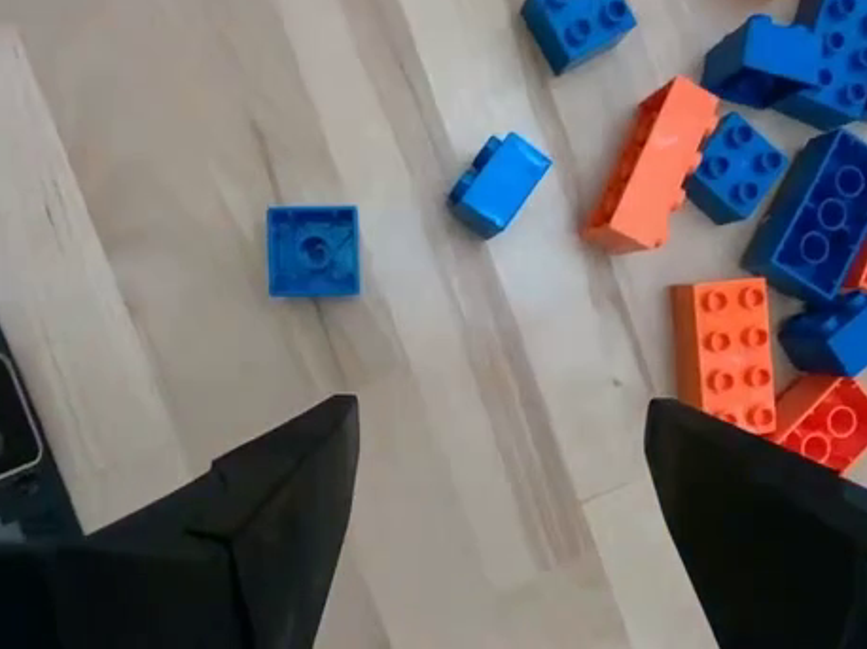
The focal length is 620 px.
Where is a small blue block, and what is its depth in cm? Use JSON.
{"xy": [313, 231], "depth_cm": 22.1}
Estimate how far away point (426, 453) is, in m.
0.250
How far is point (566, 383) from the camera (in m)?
0.257
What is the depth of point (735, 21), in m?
0.266
